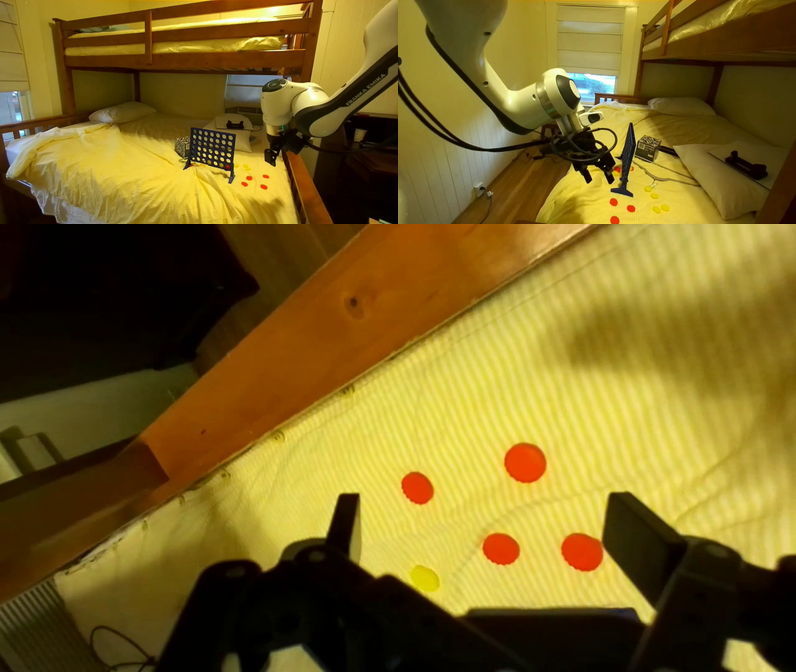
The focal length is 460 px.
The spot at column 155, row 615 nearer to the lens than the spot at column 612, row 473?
No
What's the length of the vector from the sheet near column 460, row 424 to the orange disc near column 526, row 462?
2.4 inches
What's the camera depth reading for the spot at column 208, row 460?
16.4 inches
